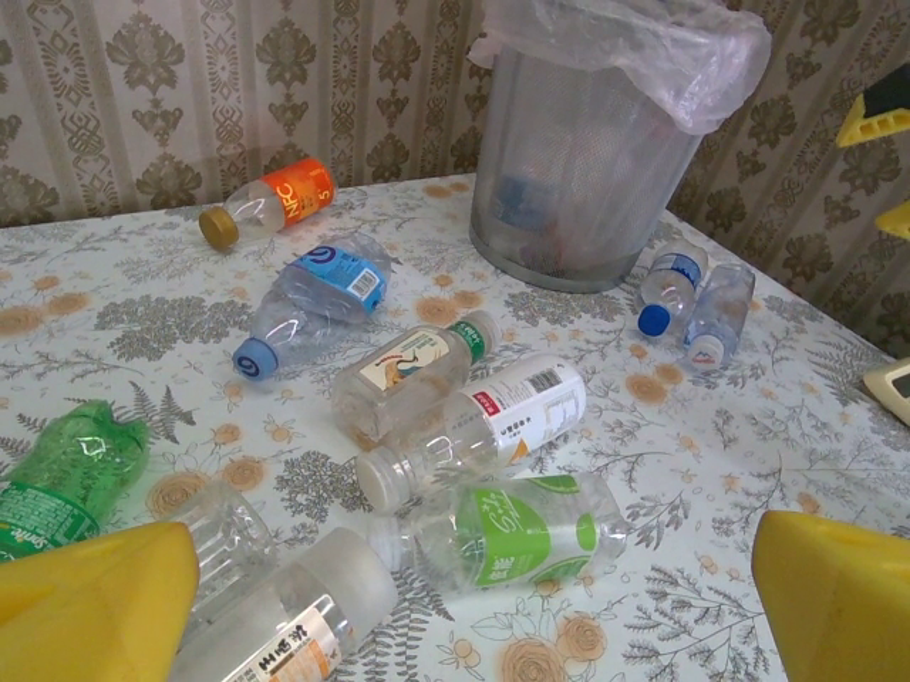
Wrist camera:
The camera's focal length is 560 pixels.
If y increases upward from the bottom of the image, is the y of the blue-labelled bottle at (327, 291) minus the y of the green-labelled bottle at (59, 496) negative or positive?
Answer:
positive
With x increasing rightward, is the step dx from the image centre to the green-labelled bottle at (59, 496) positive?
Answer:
no
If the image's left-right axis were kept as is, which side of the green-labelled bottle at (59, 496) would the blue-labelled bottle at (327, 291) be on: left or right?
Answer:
right
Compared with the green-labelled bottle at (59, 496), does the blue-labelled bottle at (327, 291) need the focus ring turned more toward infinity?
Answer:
yes
